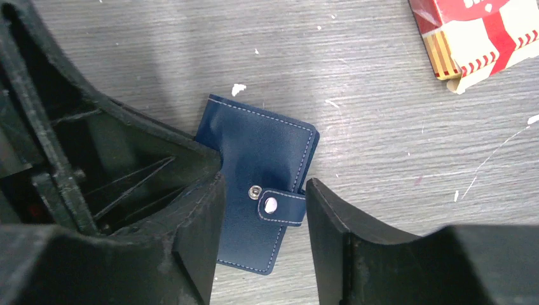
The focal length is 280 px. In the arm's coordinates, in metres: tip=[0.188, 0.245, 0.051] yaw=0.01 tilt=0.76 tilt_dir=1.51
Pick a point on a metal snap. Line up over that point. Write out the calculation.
Metal snap: at (255, 190)
Where the gripper would land: (263, 175)
Error right in the image ≈ -0.006 m
Error up in the image ≈ -0.009 m
Image right, in the arm's axes = (cos(yaw), sin(yaw)) = (cos(0.01), sin(0.01)) = (1.000, 0.010)
Image up, in the arm's axes = (-sin(yaw), cos(yaw)) = (-0.010, 1.000)
Move = error right · image right + error up · image up = -0.006 · (1.000, 0.010) + (-0.009) · (-0.010, 1.000) = (-0.006, -0.009) m
Goal = tip + move = (0.188, 0.245) + (-0.006, -0.009) = (0.182, 0.236) m
Distance to move = √((-0.006)² + (-0.009)²) = 0.011 m
Lined up before the move (within 0.02 m)? 0.011 < 0.02, so yes
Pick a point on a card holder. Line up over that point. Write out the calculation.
Card holder: at (264, 142)
Where the gripper would land: (263, 175)
Error right in the image ≈ 0.000 m
Error up in the image ≈ 0.021 m
Image right, in the arm's axes = (cos(yaw), sin(yaw)) = (cos(0.01), sin(0.01)) = (1.000, 0.010)
Image up, in the arm's axes = (-sin(yaw), cos(yaw)) = (-0.010, 1.000)
Move = error right · image right + error up · image up = 0.000 · (1.000, 0.010) + 0.021 · (-0.010, 1.000) = (0.000, 0.021) m
Goal = tip + move = (0.188, 0.245) + (0.000, 0.021) = (0.188, 0.266) m
Distance to move = √(0.000² + 0.021²) = 0.021 m
Lined up before the move (within 0.02 m)? 0.021 ≥ 0.02, so no
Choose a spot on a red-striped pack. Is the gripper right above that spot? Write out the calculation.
Red-striped pack: at (480, 33)
Where the gripper would land: (263, 175)
Error right in the image ≈ 0.136 m
Error up in the image ≈ 0.090 m
Image right, in the arm's axes = (cos(yaw), sin(yaw)) = (cos(0.01), sin(0.01)) = (1.000, 0.010)
Image up, in the arm's axes = (-sin(yaw), cos(yaw)) = (-0.010, 1.000)
Move = error right · image right + error up · image up = 0.136 · (1.000, 0.010) + 0.090 · (-0.010, 1.000) = (0.135, 0.091) m
Goal = tip + move = (0.188, 0.245) + (0.135, 0.091) = (0.323, 0.336) m
Distance to move = √(0.135² + 0.091²) = 0.163 m
Lined up (within 0.02 m)? 0.163 ≥ 0.02, so no
